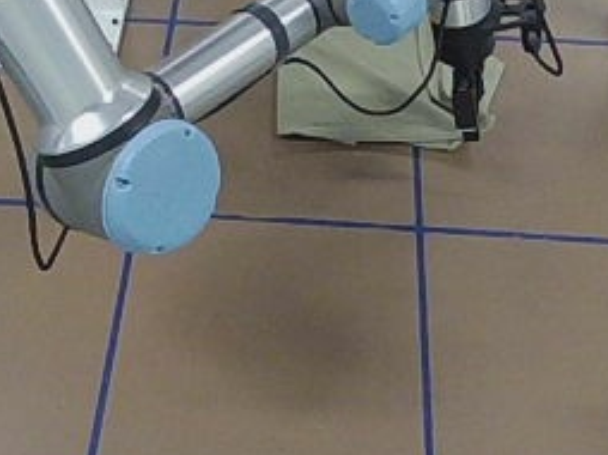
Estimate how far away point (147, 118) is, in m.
0.72
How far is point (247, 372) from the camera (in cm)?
110.5
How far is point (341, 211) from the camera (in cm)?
125.0
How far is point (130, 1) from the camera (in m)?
1.49
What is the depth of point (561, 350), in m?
1.13
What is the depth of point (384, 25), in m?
0.94
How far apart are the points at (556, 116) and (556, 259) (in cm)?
26.8
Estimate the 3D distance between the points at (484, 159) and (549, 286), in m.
0.23
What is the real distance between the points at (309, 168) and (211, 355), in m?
0.34
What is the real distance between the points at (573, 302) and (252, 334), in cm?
42.8
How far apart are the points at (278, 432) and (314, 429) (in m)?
0.04
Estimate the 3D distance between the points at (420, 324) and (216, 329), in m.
0.26
